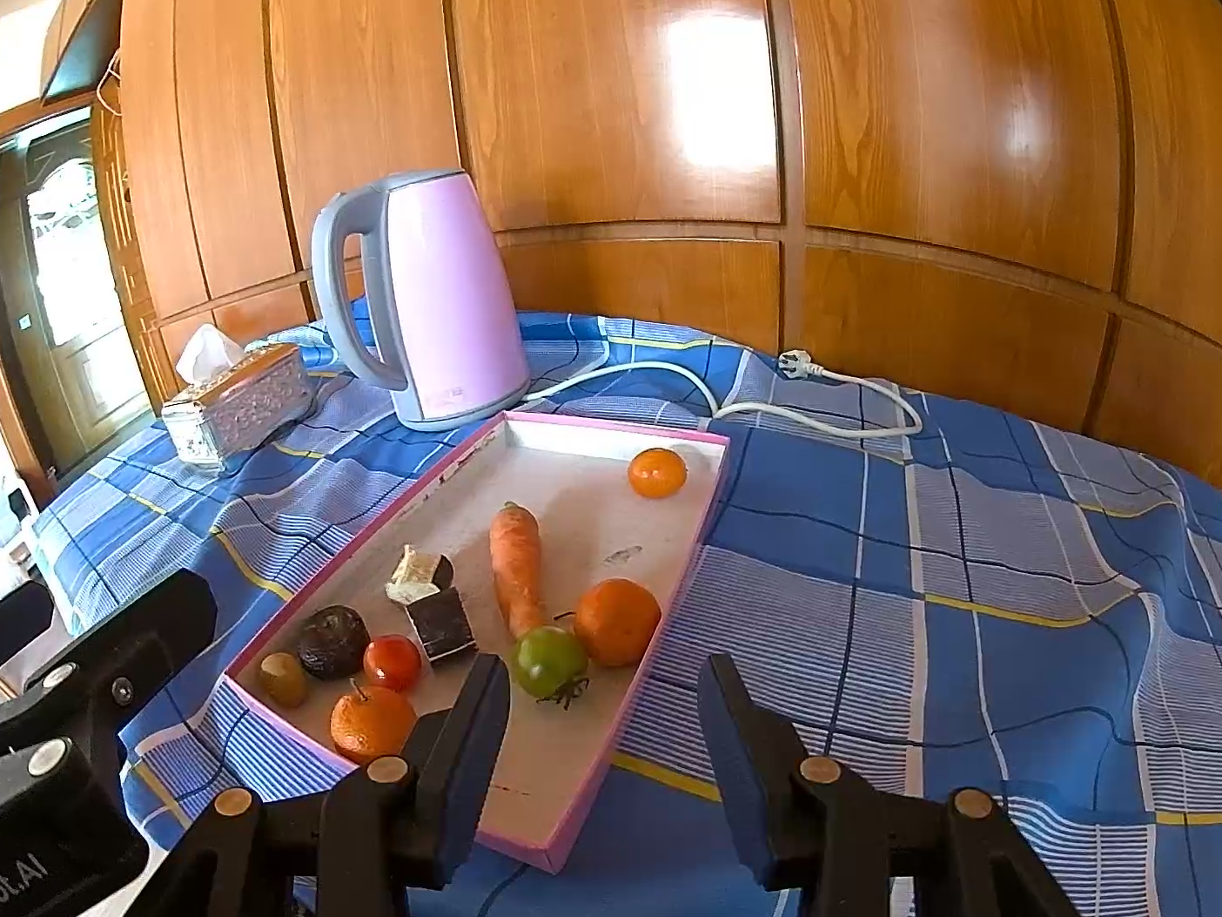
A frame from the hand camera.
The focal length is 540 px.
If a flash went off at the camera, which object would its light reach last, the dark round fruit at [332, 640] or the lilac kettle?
The lilac kettle
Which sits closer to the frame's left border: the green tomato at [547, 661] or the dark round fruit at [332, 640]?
The dark round fruit
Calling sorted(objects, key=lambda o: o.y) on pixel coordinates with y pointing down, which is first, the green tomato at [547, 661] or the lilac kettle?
The lilac kettle
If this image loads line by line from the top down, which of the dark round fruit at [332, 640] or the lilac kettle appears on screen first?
The lilac kettle
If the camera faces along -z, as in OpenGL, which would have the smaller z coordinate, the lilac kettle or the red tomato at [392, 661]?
The lilac kettle
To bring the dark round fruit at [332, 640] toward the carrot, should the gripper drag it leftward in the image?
No
